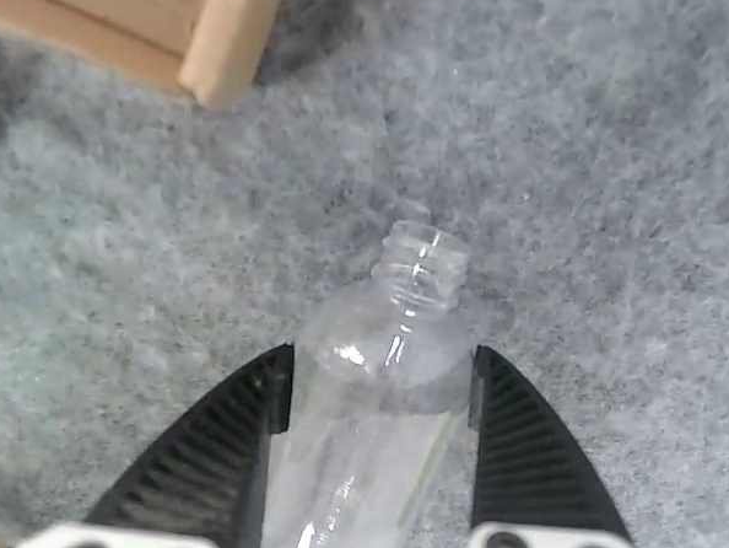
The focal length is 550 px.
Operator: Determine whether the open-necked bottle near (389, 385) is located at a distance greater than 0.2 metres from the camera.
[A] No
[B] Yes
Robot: A
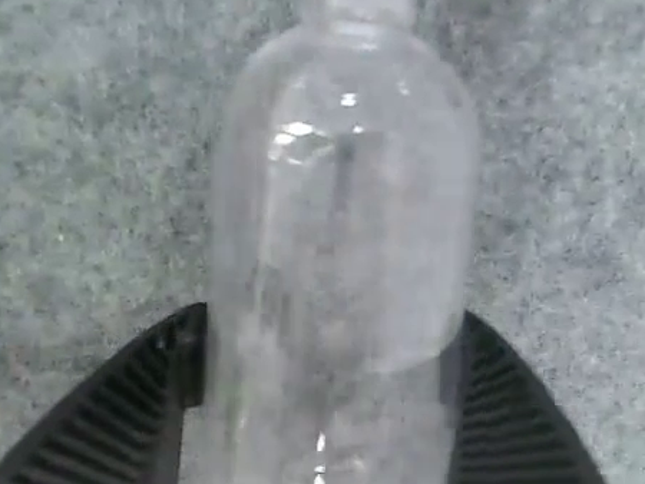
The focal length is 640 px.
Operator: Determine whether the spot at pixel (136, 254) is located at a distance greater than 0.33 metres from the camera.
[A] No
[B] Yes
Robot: A
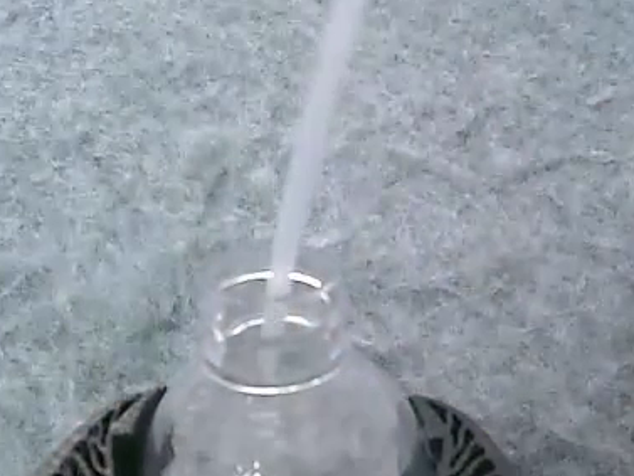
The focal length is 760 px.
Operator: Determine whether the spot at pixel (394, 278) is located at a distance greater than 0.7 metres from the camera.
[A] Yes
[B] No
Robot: B
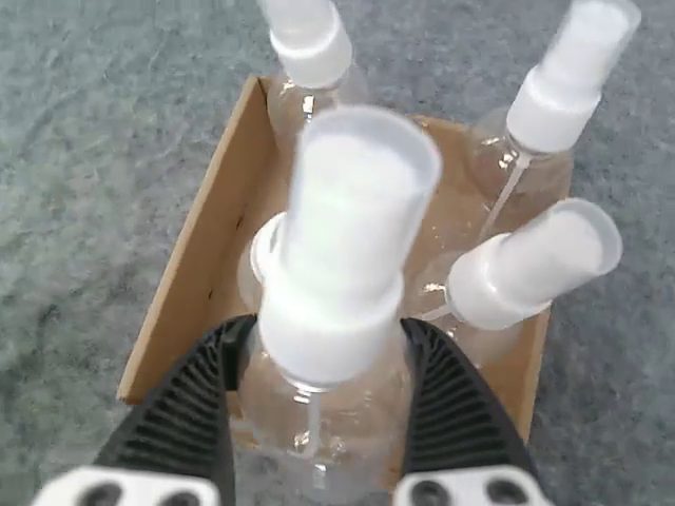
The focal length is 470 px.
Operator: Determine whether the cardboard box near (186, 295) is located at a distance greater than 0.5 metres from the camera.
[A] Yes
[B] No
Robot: B
